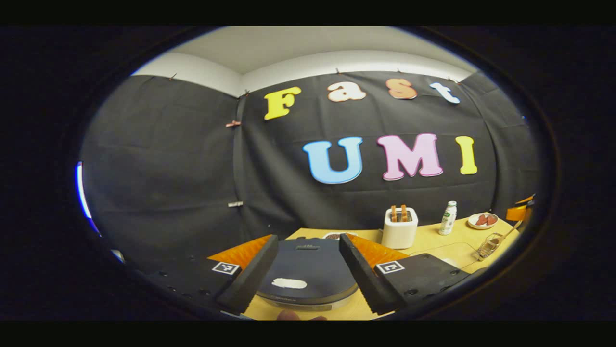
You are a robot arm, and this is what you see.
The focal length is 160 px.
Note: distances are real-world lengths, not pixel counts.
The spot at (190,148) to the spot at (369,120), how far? 111.5 cm
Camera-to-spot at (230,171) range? 103.9 cm
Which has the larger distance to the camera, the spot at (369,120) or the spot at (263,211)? The spot at (263,211)
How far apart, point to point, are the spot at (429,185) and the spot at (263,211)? 115.2 cm
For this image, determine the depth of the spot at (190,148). 75.6 cm
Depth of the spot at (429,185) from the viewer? 70.1 cm
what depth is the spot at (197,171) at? 79.6 cm
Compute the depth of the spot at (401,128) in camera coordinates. 73.1 cm
